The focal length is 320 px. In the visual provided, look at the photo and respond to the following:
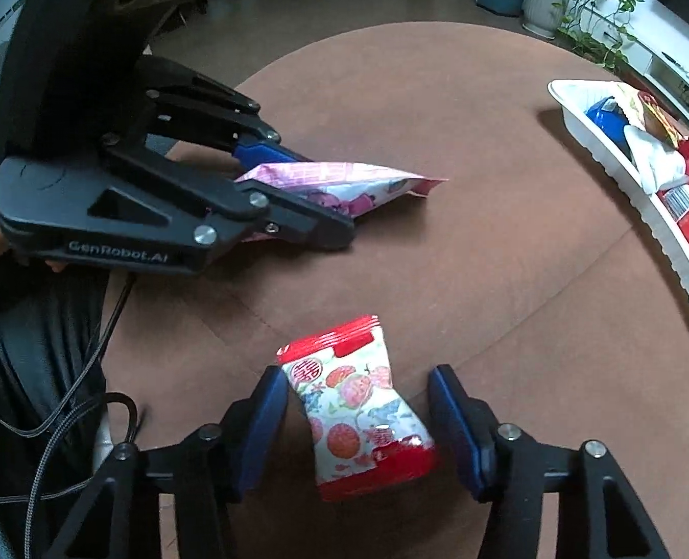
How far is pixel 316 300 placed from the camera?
0.139 meters

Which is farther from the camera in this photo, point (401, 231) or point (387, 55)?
point (387, 55)

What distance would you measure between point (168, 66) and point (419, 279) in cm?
17.4

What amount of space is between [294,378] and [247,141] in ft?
0.392

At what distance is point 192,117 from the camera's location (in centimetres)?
12.9

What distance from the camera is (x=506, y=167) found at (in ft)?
0.544

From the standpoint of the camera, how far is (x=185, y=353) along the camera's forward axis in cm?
13.4

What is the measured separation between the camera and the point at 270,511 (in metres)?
0.103

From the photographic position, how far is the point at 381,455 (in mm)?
95

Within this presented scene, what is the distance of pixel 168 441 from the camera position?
0.385 ft

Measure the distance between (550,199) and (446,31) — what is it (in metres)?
0.273

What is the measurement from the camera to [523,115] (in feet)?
0.625

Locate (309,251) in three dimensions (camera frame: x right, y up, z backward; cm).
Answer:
(-1.7, 1.3, -15.0)

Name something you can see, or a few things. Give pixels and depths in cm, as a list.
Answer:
- brown table (509, 255): 14.0 cm
- red-and-white strawberry packet (361, 408): 10.3 cm

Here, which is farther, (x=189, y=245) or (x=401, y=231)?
(x=401, y=231)

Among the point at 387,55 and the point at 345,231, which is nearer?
the point at 345,231

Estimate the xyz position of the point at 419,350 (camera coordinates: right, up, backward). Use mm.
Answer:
(31, -30, -126)

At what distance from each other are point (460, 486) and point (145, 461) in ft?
0.379
